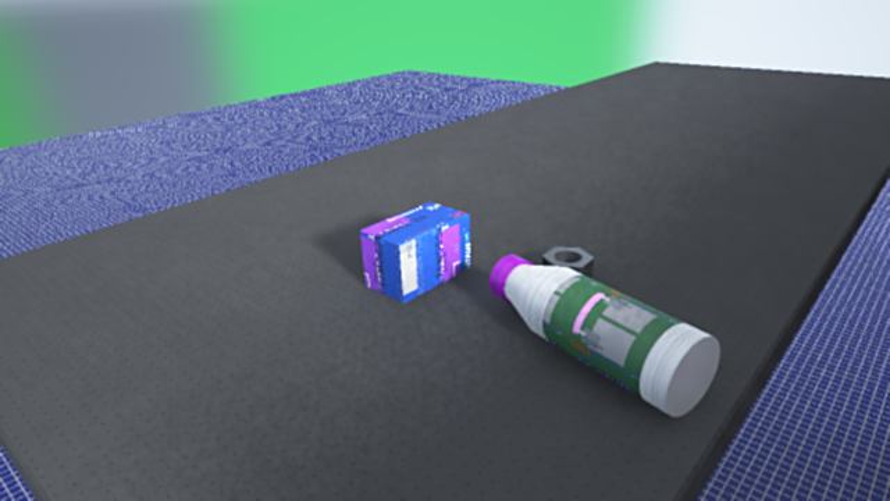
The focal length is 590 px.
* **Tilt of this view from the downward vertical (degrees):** 65 degrees
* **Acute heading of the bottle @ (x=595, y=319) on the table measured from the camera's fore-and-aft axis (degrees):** 35 degrees
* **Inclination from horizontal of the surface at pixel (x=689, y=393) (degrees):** 90 degrees
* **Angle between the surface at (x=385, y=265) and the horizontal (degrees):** 90 degrees
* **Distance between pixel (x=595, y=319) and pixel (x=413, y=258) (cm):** 14.0 cm
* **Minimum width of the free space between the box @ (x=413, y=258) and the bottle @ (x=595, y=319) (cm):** 5.2 cm
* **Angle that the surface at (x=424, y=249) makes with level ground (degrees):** 90 degrees
